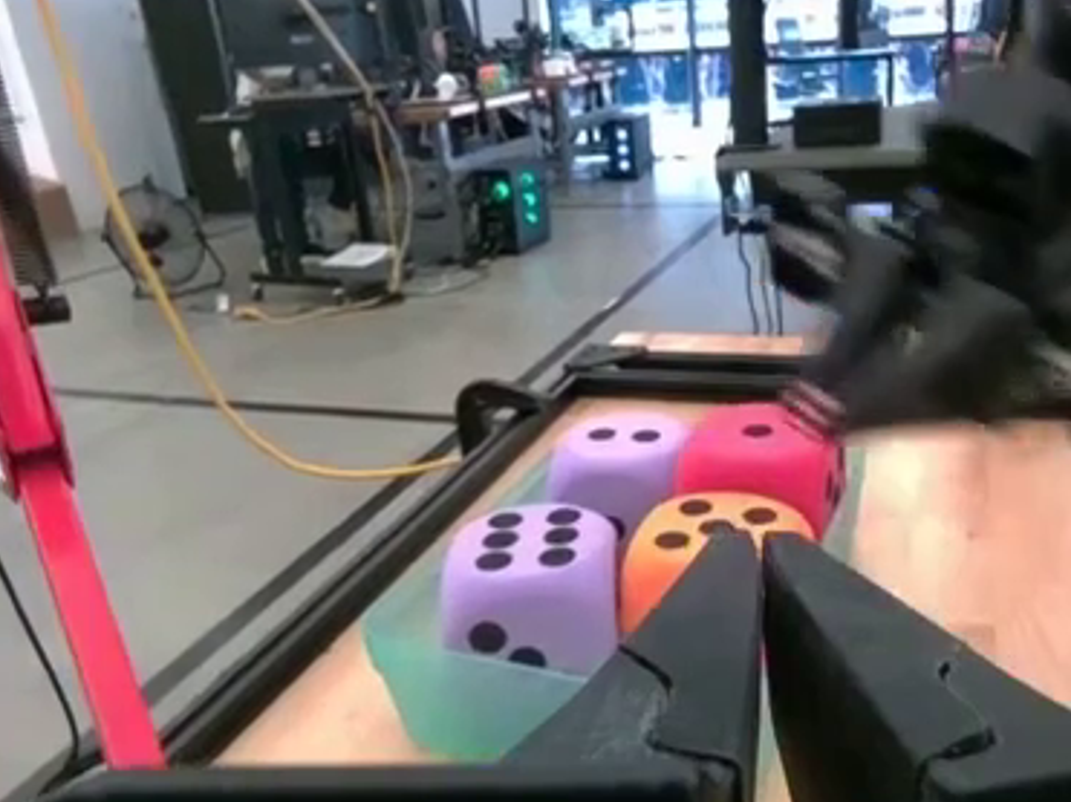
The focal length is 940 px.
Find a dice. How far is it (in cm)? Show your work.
Location: (529, 566)
Edge pixels: (440, 589), (616, 589)
Apparent span = 616 - 440 = 176 px
Physical span ≈ 7.7 cm
Distance = focal length × physical span / apparent span = 940 × 7.7 / 176 = 41.1 cm
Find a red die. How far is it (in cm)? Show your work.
Location: (754, 451)
Edge pixels: (691, 439), (843, 485)
Apparent span = √((843 - 691)² + (485 - 439)²) = 159 px
Physical span ≈ 8.2 cm
Distance = focal length × physical span / apparent span = 940 × 8.2 / 159 = 48.5 cm
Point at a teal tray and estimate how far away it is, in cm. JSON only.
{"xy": [471, 702], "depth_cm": 38.9}
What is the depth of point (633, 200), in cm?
545.7
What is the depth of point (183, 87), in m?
4.673
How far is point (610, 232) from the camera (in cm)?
508.3
